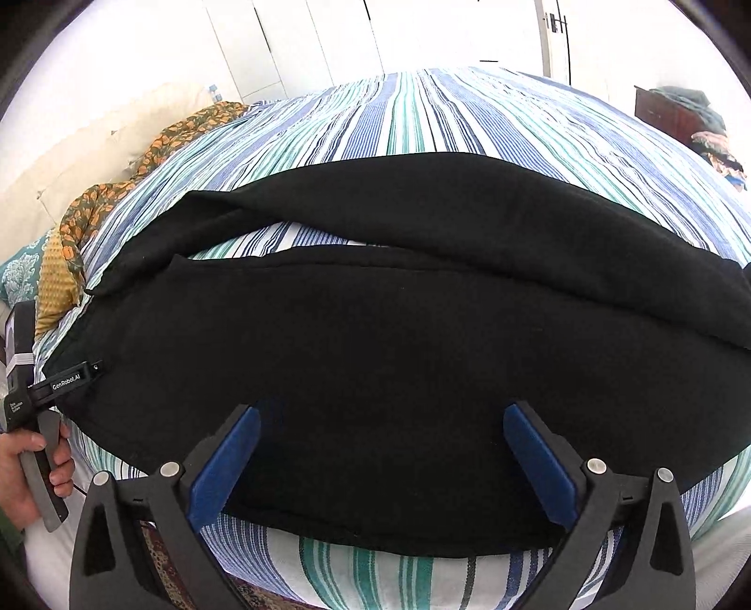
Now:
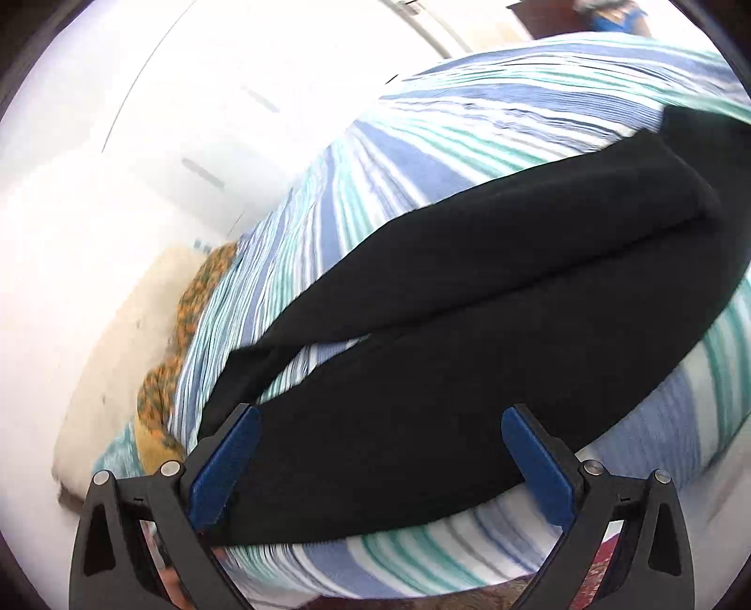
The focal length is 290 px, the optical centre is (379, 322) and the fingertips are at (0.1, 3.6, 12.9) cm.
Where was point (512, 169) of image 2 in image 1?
[609, 196]
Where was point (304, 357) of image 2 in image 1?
[276, 233]
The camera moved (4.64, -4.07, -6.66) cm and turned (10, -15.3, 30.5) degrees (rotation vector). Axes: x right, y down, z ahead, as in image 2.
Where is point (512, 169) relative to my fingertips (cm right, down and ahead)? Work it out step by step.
Same point in image 1: (609, 196)
Lens distortion: too large to triangulate
Estimated depth ≈ 21.2 cm
Right of the camera ≈ 11.9 cm
Down from the camera ≈ -13.6 cm
From the fingertips = (right, down, depth) − fingertips = (11.9, -13.6, 21.2) − (0.1, 3.6, 12.9) = (11.8, -17.2, 8.3) cm
Would closing now pinch that exact spot? no
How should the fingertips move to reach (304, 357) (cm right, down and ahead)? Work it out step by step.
Same point in image 1: (276, 233)
Lens distortion: too large to triangulate
Estimated depth ≈ 32.8 cm
Right of the camera ≈ -8.8 cm
Down from the camera ≈ 4.1 cm
From the fingertips = (right, down, depth) − fingertips = (-8.8, 4.1, 32.8) − (0.1, 3.6, 12.9) = (-8.9, 0.5, 19.9) cm
Would closing now pinch that exact spot? no
